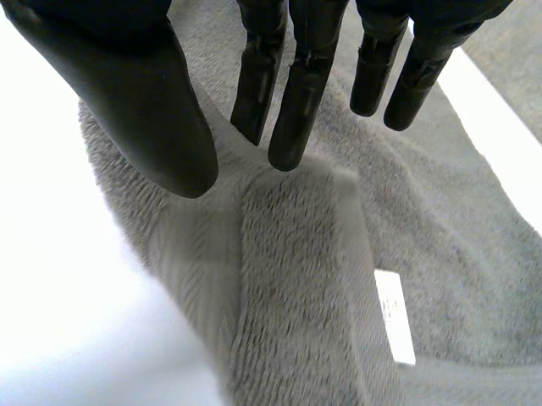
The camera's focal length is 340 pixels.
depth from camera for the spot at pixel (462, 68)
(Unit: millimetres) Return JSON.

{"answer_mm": 652}

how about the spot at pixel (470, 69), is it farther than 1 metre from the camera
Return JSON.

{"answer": false}

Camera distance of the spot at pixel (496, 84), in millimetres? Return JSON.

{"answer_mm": 655}

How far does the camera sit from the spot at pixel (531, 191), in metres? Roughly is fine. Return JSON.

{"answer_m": 0.47}

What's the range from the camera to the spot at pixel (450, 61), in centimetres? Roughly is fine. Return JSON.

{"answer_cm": 65}

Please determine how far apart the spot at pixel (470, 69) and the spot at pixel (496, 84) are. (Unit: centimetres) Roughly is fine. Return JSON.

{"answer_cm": 6}

